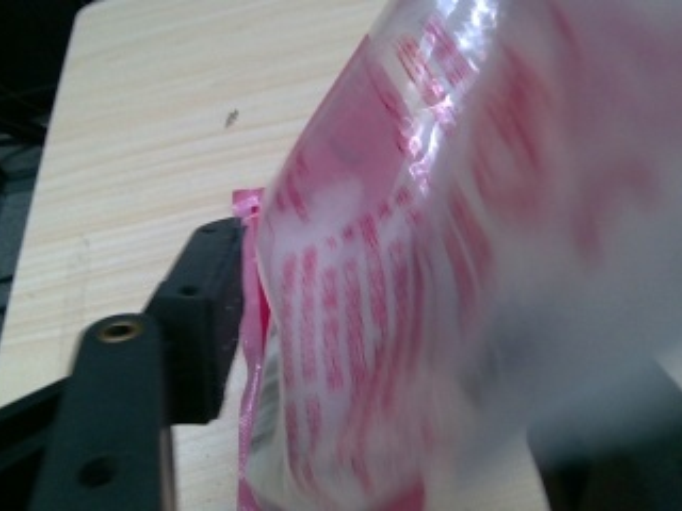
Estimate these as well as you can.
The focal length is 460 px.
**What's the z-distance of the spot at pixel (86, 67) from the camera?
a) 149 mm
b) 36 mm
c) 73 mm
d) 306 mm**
d

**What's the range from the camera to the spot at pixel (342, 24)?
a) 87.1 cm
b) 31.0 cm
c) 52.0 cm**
b

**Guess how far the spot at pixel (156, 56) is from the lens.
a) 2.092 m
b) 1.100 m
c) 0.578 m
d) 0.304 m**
d

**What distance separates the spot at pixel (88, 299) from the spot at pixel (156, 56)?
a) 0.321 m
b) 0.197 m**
b

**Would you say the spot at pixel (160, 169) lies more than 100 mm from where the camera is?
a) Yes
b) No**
a

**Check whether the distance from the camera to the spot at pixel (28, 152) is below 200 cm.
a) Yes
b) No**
a

